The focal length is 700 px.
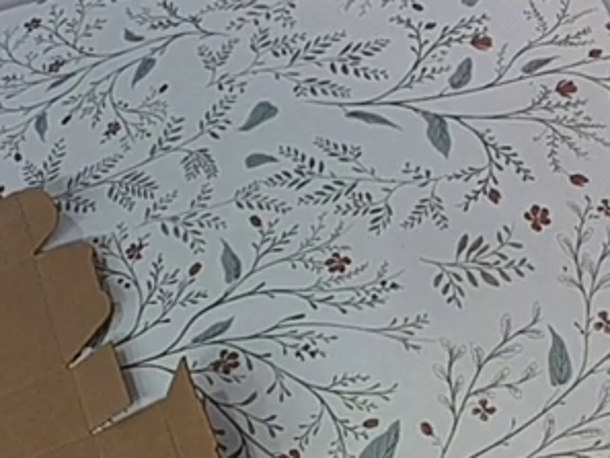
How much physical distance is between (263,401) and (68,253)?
17.1 centimetres

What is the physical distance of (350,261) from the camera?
1.416 ft

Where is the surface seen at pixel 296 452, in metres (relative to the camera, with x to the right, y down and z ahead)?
(-0.003, 0.125, 0.380)

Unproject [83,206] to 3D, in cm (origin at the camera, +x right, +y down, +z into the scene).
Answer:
(-16.1, -1.5, 49.2)

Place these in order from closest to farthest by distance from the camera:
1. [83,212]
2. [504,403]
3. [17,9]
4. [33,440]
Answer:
[504,403], [33,440], [83,212], [17,9]

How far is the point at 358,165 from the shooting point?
0.465m

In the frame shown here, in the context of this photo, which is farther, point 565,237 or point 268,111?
point 268,111

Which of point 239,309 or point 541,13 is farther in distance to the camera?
point 541,13

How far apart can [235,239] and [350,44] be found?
0.178 meters

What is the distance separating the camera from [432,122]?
47.0cm

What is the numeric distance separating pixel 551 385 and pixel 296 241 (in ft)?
0.592

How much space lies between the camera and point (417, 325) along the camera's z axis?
0.404 m

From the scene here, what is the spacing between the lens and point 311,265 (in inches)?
17.12

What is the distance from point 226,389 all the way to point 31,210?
7.77 inches

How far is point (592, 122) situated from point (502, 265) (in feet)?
0.407

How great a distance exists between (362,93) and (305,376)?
0.681 ft

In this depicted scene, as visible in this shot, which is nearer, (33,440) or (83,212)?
(33,440)

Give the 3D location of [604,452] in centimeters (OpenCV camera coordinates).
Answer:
(16.3, 12.3, 34.6)

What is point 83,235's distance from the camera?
0.479m

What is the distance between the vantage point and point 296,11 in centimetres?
54.7

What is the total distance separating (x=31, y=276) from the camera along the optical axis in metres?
0.459

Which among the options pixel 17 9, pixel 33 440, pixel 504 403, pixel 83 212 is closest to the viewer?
pixel 504 403

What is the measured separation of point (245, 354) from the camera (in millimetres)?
415
